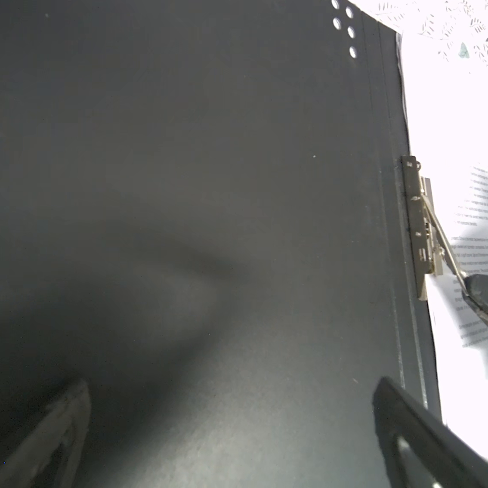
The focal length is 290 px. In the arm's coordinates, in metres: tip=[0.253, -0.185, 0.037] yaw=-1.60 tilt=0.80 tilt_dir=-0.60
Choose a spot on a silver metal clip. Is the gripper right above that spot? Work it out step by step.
Silver metal clip: at (418, 227)
Going straight down, the gripper lands at: (197, 378)
Error right in the image ≈ 0.168 m
Error up in the image ≈ 0.071 m
Image right, in the arm's axes = (cos(yaw), sin(yaw)) = (cos(-1.60), sin(-1.60)) = (-0.029, -1.000)
Image up, in the arm's axes = (-sin(yaw), cos(yaw)) = (1.000, -0.029)
Move = error right · image right + error up · image up = 0.168 · (-0.029, -1.000) + 0.071 · (1.000, -0.029) = (0.066, -0.170) m
Goal = tip + move = (0.253, -0.185) + (0.066, -0.170) = (0.319, -0.355) m
Distance to move = √(0.066² + (-0.170)²) = 0.182 m
Lined up (within 0.02 m)? 0.182 ≥ 0.02, so no
